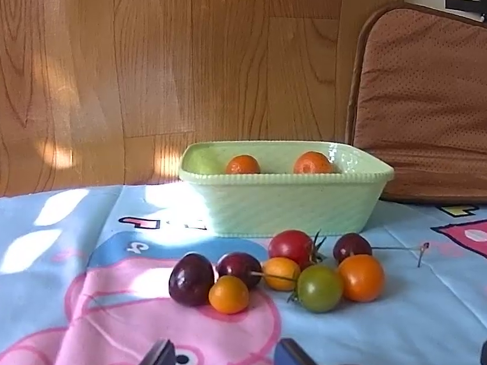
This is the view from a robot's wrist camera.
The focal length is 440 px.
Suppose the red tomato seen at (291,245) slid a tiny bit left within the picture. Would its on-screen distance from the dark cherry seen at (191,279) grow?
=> no
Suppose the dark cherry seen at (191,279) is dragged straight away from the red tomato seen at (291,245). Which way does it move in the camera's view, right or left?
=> left
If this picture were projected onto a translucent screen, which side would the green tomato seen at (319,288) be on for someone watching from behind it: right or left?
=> left
